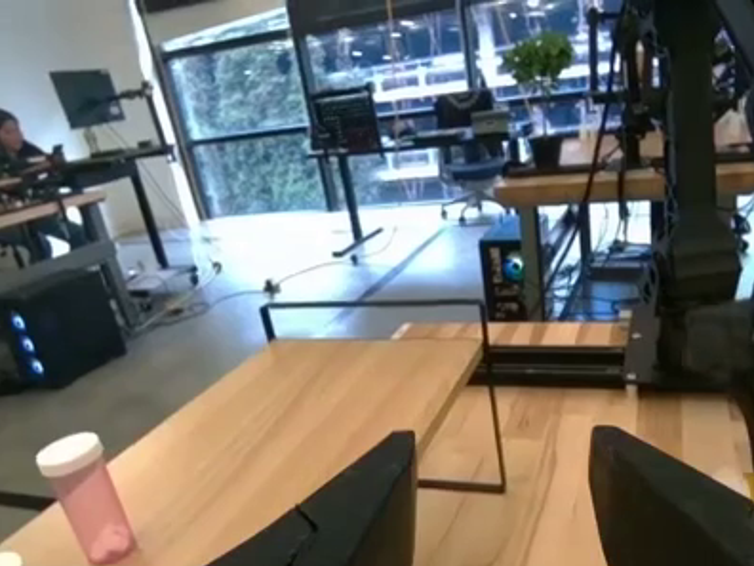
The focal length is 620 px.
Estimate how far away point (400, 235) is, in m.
4.618
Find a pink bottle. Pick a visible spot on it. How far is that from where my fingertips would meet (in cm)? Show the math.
Where the fingertips would meet: pixel (501, 456), depth ≈ 11.0 cm
Pink bottle: pixel (71, 464), depth ≈ 27.9 cm
Forward = object depth - fingertip depth = 27.9 - 11.0 = 16.9 cm
Right of the fingertips ≈ -18.0 cm
Down from the fingertips ≈ 3.3 cm
Distance = √(forward² + right² + down²) = √(16.9² + (-18.0)² + 3.3²) = 24.9 cm
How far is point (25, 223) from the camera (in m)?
3.371
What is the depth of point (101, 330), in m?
3.262
